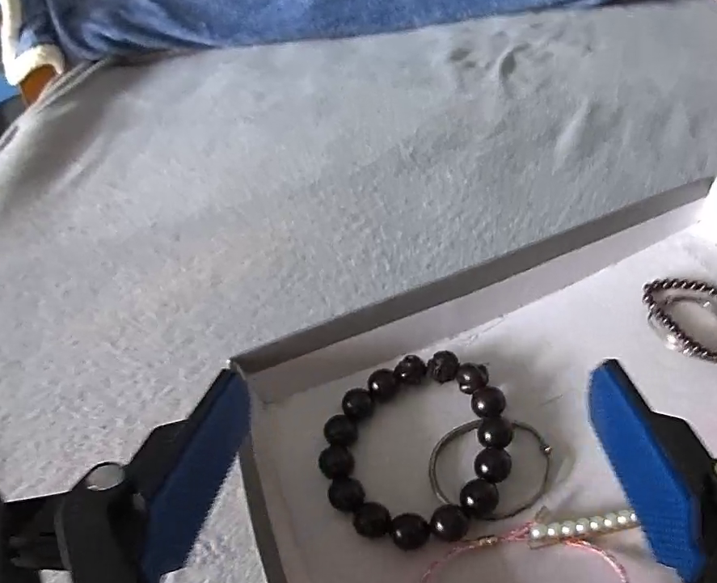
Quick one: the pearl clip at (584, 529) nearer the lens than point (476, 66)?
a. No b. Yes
b.
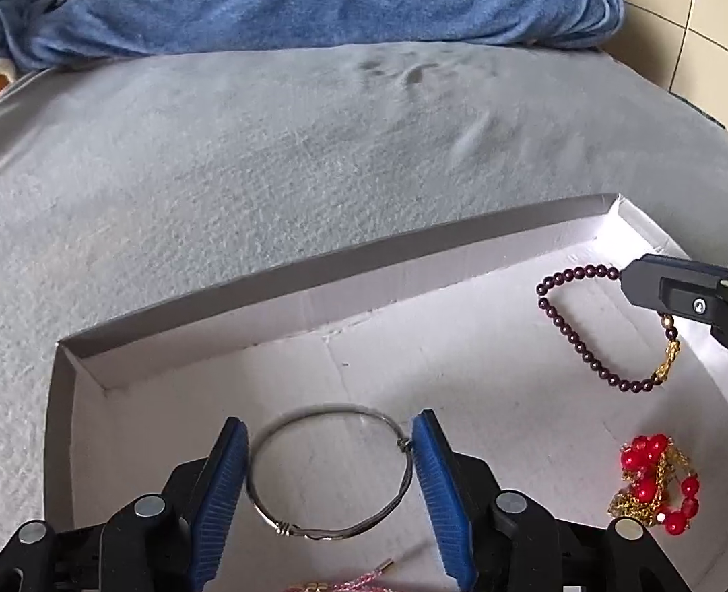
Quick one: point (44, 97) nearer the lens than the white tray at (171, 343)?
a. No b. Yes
a.
